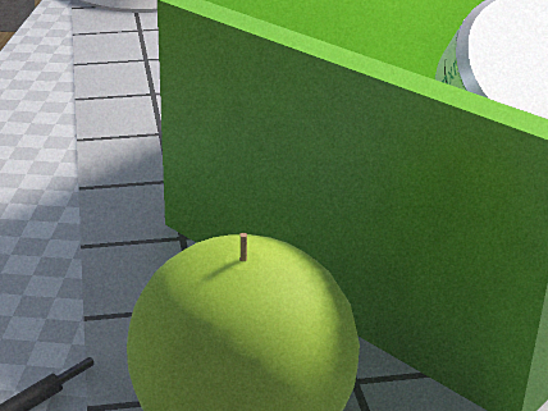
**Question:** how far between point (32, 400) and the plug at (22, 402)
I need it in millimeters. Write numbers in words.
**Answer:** four millimetres

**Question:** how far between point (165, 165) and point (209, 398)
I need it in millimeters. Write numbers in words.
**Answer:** one hundred eighty millimetres

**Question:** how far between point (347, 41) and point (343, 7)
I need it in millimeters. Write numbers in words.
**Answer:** twenty-two millimetres

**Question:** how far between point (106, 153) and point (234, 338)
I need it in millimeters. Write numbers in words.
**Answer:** two hundred sixty-five millimetres

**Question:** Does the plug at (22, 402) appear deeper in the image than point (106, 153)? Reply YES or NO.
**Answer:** NO

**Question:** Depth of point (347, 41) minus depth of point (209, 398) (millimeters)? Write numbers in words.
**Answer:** two hundred eleven millimetres

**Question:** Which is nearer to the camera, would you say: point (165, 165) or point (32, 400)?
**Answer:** point (32, 400)

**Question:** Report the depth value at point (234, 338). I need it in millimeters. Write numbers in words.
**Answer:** three hundred eleven millimetres

